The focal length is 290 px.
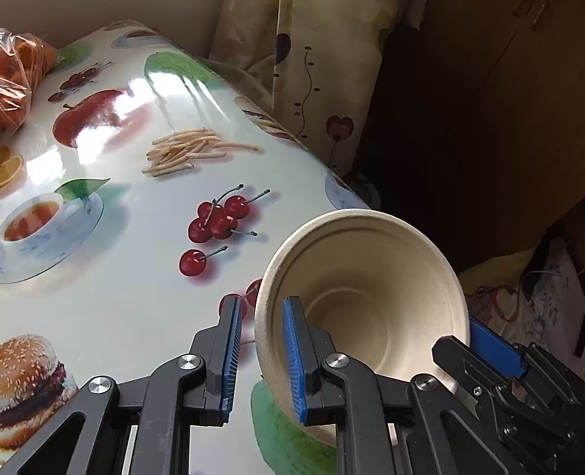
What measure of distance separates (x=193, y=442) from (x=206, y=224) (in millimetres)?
140

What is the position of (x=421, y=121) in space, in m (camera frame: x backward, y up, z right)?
(-0.719, 0.319, 0.371)

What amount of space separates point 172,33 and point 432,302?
0.585m

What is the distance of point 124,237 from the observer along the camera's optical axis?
0.558 feet

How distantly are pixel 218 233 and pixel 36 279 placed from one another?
132mm

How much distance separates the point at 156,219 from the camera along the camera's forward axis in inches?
7.23

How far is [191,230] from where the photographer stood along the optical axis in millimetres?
187

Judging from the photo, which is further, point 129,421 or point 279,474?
point 279,474

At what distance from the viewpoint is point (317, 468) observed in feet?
0.448

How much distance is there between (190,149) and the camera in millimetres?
218

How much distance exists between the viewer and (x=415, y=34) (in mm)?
591

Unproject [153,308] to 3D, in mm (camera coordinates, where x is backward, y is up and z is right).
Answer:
(-156, -43, -81)

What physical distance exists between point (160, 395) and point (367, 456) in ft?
0.172

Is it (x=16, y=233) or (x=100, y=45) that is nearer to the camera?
(x=16, y=233)

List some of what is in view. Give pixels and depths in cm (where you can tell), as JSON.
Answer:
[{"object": "beige paper bowl", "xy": [365, 293], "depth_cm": 19.3}, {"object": "curtain", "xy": [308, 32], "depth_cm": 30.7}, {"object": "dark cabinet", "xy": [522, 79]}, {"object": "table", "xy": [128, 293], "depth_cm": 15.4}]

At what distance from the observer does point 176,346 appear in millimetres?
150

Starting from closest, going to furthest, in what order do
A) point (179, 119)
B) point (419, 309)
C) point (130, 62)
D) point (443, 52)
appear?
point (419, 309) → point (179, 119) → point (130, 62) → point (443, 52)

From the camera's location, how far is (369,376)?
75 mm
